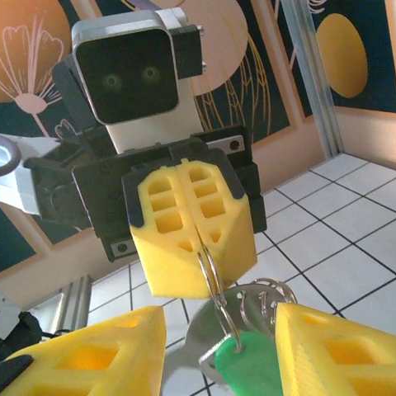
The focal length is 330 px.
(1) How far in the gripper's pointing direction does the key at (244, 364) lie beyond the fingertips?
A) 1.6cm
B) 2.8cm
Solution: A
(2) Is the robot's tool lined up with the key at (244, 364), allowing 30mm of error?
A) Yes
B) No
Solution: B
